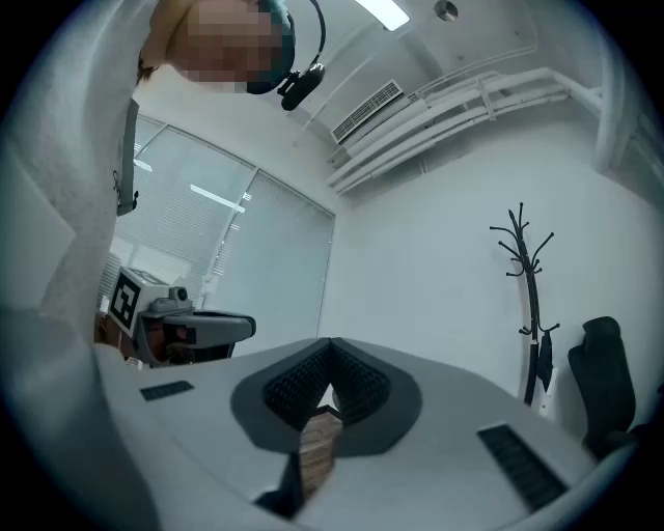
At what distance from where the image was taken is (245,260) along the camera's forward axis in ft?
4.015

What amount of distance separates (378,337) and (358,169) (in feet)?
6.292

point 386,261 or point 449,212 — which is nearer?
point 449,212

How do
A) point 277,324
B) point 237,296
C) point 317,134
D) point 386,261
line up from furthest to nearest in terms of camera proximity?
point 317,134 > point 386,261 > point 277,324 > point 237,296

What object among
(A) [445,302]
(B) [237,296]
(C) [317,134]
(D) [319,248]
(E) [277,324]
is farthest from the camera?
(C) [317,134]

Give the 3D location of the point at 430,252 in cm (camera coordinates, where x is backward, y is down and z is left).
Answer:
(-122.0, -9.9, -83.5)

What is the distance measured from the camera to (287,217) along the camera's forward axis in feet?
5.102

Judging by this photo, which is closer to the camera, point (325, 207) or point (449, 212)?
point (449, 212)

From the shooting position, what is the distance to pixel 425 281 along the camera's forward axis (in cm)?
118.0

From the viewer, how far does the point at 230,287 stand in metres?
1.116

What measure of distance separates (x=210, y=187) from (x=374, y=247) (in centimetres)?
174.9

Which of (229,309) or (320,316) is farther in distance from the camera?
(320,316)

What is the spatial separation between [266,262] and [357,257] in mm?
1065

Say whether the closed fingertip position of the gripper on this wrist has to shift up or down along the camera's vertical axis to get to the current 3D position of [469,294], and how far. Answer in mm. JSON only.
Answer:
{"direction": "down", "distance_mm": 158}

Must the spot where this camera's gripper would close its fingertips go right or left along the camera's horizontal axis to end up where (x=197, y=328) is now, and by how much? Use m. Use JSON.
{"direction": "left", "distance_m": 0.136}

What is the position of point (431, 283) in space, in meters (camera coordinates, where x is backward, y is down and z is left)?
(-1.138, 0.158, -0.791)

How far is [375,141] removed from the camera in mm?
1388

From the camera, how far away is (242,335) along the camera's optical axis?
0.521 feet

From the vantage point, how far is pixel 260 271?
1.298 m

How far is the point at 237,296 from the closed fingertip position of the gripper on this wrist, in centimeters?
129.9

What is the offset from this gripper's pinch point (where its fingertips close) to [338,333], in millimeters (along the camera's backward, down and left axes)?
(-1583, 736, -72)

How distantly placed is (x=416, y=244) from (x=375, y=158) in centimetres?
111.2

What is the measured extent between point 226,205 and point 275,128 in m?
1.383

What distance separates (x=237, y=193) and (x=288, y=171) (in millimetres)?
710

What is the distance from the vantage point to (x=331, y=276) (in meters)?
1.794

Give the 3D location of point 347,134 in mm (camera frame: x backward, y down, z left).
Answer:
(-1392, -1393, -151)

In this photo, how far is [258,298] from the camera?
1.248 meters
